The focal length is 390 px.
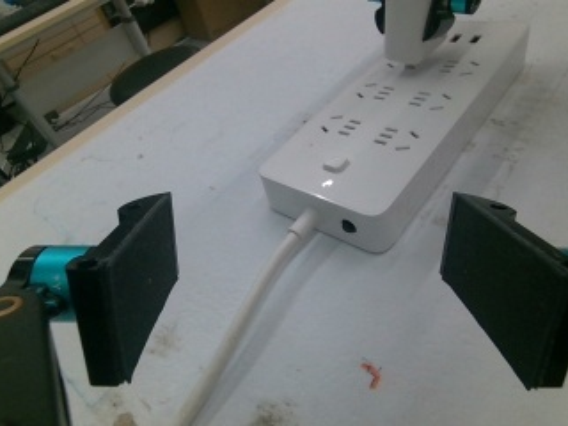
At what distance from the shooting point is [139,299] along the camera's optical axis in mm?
82

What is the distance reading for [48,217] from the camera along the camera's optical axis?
311 mm

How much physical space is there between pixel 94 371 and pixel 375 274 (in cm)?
15.0

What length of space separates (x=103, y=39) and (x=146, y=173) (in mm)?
1753

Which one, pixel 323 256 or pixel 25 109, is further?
pixel 25 109

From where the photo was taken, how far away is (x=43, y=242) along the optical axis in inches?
11.38

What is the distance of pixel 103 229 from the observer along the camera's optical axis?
0.920 ft

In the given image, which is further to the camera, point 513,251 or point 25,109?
point 25,109

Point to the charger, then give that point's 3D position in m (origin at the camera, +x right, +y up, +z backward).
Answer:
(412, 29), at (0.081, 0.116, -0.243)

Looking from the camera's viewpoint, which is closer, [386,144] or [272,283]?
[272,283]

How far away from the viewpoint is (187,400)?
0.171 meters

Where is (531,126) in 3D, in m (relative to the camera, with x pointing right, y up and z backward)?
(0.157, 0.054, -0.246)

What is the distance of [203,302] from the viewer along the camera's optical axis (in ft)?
0.697

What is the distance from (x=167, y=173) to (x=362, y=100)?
6.40 inches

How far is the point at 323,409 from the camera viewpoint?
6.28 inches

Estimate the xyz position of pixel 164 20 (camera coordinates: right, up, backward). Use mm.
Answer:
(-792, 1273, -2517)

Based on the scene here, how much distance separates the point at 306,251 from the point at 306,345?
0.056 meters

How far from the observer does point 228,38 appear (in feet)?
1.660
